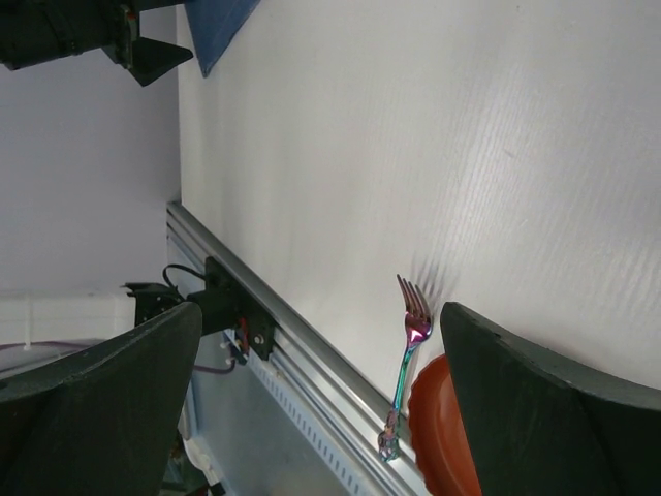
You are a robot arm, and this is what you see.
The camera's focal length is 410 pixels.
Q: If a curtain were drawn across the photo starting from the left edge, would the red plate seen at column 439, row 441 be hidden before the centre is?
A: no
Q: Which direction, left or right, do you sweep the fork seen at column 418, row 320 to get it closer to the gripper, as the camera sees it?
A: left
